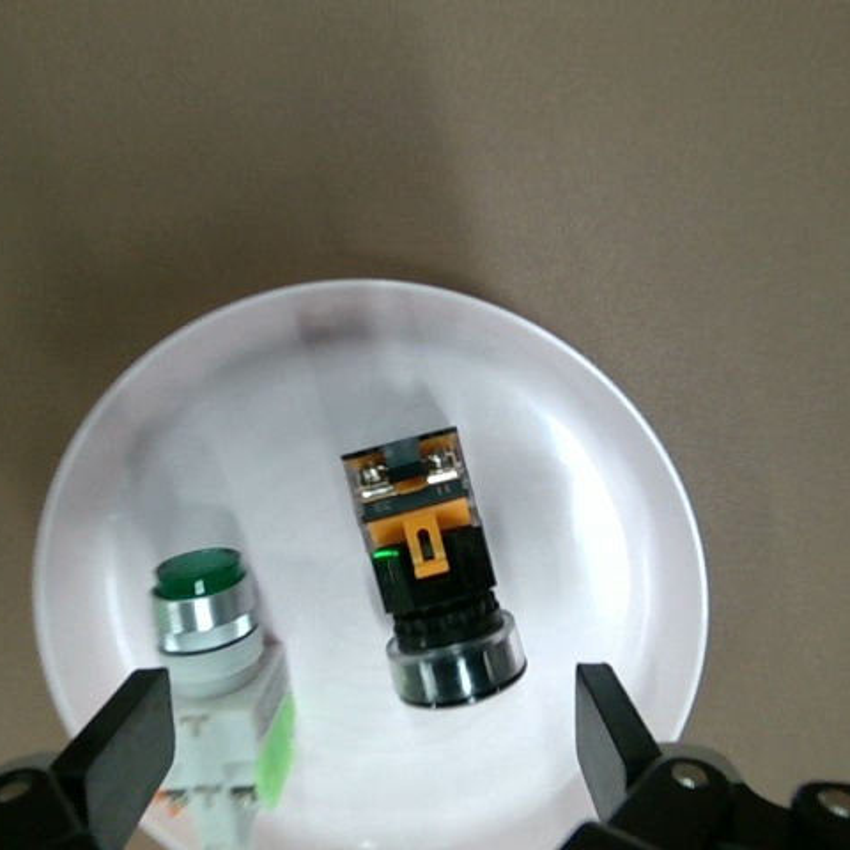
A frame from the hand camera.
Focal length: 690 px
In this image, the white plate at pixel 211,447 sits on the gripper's left.
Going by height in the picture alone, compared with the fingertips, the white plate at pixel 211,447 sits higher.
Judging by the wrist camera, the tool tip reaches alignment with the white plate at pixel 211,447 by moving up.
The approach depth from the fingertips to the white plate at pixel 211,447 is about 0.032 m.
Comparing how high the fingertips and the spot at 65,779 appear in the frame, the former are higher.
